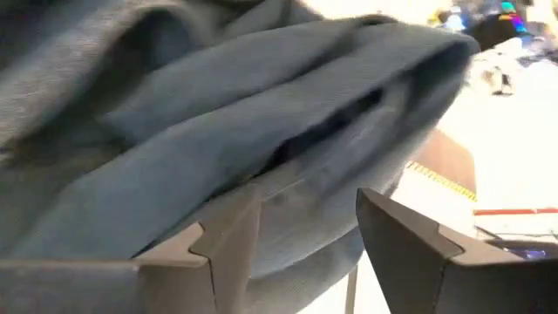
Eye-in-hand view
**Question:** Estimate the distance from the camera to the point at [166, 176]. [millimetres]
**Answer:** Around 124 mm.

**Question:** Depth reading at the point at [118, 214]? [millimetres]
**Answer:** Around 121 mm.

**Question:** quick check: the point at [123, 172] or the point at [169, 269] closer to cam?
**Answer:** The point at [169, 269].

**Question:** Measure the straight-line distance from the point at [377, 248] to the point at [118, 214]. [millimetres]
**Answer:** Around 106 mm.

**Question:** Give an estimate of the distance between the point at [166, 176] and the point at [169, 269]. [millimetres]
**Answer:** Around 88 mm.

